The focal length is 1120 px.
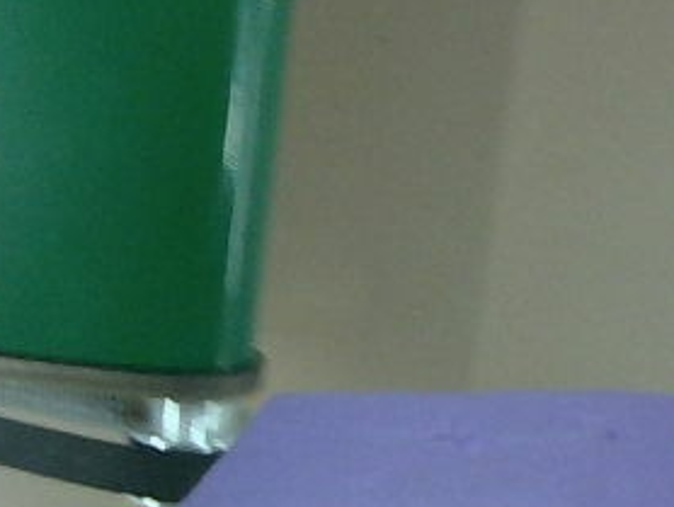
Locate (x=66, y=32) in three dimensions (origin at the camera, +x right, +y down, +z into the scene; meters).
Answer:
(-0.050, -0.041, 0.206)

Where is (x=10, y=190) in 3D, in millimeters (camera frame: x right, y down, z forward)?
(-61, -12, 212)

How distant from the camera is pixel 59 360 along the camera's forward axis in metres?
0.218

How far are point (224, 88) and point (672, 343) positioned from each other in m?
0.138

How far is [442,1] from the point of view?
0.268 meters

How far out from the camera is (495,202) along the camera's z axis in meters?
0.277

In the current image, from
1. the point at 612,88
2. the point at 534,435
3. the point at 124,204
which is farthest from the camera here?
the point at 612,88

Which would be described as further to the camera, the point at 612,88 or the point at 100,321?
the point at 612,88

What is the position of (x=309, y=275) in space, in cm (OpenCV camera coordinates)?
(-0.7, 0.5, 28.4)

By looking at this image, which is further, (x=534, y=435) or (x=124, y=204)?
(x=124, y=204)

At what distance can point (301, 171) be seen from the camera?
0.279 meters

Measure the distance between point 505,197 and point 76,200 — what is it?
0.112 meters

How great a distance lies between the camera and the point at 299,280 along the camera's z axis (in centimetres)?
28.5

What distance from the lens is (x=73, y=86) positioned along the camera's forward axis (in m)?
0.208

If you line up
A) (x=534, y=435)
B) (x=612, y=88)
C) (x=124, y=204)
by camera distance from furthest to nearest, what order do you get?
(x=612, y=88)
(x=124, y=204)
(x=534, y=435)

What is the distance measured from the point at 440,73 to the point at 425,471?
15.3cm

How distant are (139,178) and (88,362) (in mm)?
38

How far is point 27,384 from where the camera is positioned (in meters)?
0.221

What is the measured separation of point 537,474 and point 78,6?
0.123 meters

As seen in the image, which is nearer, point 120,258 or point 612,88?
point 120,258

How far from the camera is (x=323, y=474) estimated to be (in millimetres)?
137

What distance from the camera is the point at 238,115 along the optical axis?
8.14 inches

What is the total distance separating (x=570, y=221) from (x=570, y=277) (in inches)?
0.56
